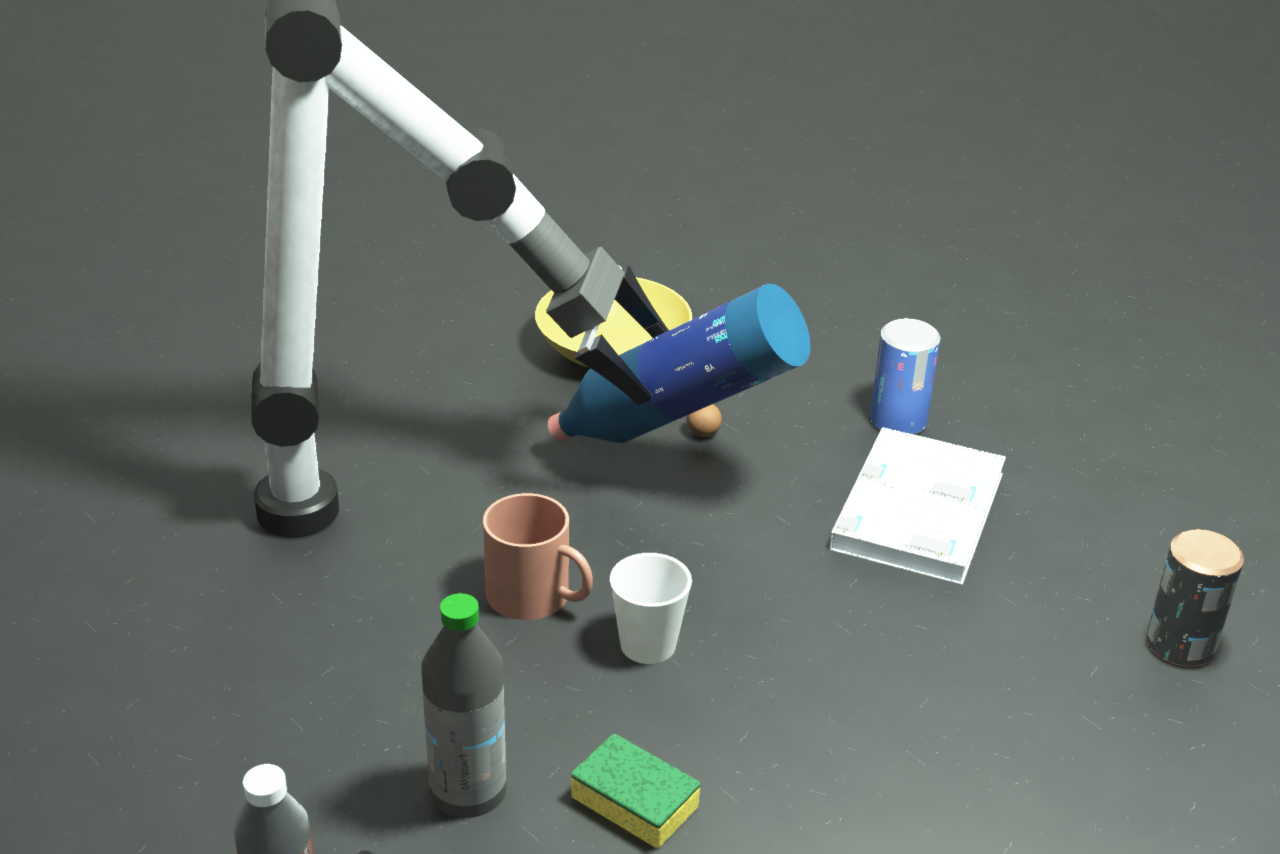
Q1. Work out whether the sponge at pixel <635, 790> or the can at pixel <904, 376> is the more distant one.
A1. the can

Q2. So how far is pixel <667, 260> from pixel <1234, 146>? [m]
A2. 0.97 meters

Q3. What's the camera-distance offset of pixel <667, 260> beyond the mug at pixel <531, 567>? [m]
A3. 0.63 meters

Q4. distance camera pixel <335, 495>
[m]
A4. 1.71 meters

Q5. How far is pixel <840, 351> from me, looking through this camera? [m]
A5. 2.03 meters

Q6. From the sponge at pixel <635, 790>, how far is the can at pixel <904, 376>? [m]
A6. 0.64 meters

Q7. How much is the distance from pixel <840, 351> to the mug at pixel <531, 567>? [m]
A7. 0.62 meters

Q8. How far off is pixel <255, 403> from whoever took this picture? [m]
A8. 1.61 meters

